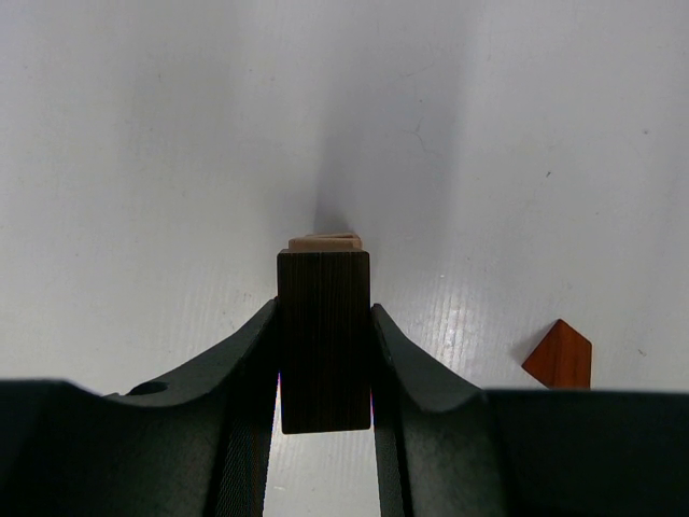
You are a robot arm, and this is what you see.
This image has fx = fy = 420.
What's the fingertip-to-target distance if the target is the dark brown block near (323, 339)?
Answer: About 16 millimetres.
